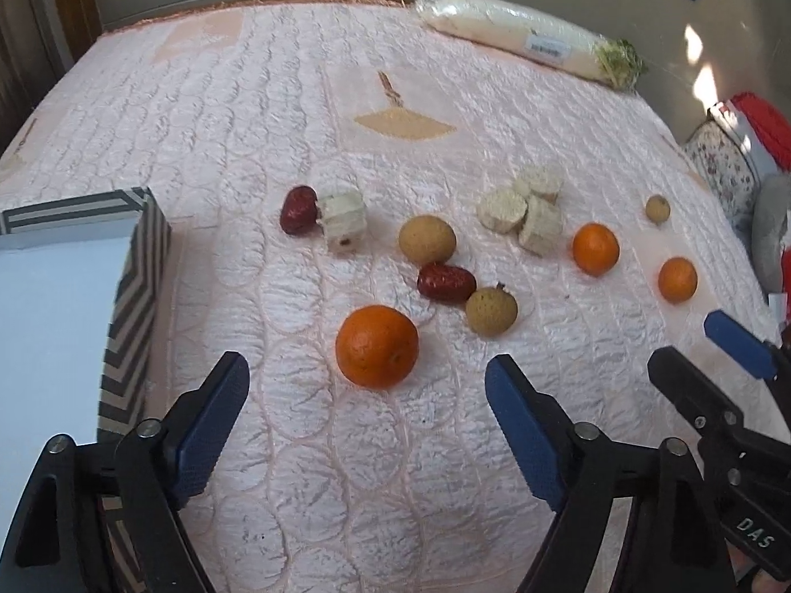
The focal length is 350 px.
> In terms of width, is the red date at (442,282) smaller than 30mm?
A. No
B. Yes
B
> Relative to the orange at (375,342), where is the red date at (442,282) along the camera's left/right, up/down and forward/back axes?
A. right by 32mm; down by 20mm; forward by 34mm
B. right by 32mm; up by 20mm; forward by 34mm
C. left by 32mm; down by 20mm; forward by 34mm
D. left by 32mm; up by 20mm; forward by 34mm
B
> Would a 20mm gap between the fingers be wide enough for the orange at (375,342)?
A. Yes
B. No
B
